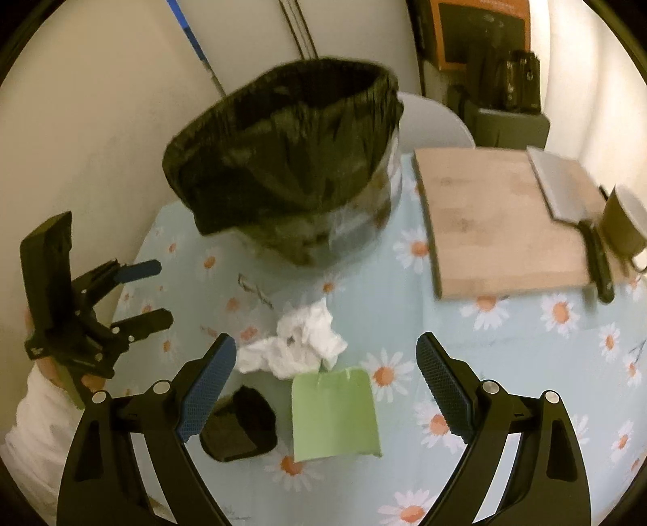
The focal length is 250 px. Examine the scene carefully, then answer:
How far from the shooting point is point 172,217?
0.48 metres

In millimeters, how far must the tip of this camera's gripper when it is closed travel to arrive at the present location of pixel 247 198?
96

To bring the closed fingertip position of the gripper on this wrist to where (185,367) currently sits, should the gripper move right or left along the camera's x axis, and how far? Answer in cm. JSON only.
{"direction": "left", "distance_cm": 5.4}

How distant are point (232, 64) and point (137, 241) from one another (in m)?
1.03

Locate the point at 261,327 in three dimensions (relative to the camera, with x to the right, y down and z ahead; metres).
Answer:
(-0.073, 0.068, 0.282)

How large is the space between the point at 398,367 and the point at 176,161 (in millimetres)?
256

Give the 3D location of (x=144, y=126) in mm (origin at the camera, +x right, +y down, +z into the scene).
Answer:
(-511, -411, 488)

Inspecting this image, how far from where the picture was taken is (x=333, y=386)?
197 millimetres

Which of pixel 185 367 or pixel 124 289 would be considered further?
pixel 124 289

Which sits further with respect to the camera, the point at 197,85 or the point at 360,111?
the point at 197,85

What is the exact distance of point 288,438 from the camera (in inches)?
8.18

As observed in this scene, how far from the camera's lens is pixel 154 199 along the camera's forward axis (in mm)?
546

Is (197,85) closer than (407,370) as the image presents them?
No

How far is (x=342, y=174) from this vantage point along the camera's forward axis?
0.541 feet

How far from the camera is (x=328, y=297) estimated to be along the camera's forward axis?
0.28 meters

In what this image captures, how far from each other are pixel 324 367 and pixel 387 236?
17.1 centimetres

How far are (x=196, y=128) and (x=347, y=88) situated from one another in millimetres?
197

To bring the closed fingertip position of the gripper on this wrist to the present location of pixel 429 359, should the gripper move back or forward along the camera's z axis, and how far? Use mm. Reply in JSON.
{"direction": "back", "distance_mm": 35}

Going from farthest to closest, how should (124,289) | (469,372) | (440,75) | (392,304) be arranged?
(440,75) → (124,289) → (392,304) → (469,372)

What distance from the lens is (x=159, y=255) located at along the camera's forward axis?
0.42 meters

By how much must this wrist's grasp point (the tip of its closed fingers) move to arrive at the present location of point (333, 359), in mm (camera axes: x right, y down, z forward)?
(9, 48, 94)

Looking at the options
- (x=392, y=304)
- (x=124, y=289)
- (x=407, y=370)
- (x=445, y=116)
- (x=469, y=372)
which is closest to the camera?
(x=469, y=372)

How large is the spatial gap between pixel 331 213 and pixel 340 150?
2.17 inches

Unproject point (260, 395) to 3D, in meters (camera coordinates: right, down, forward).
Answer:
(-0.063, 0.126, 0.221)

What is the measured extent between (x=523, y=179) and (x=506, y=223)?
4.30 inches

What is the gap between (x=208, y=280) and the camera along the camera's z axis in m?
0.35

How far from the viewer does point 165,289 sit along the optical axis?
0.37 m
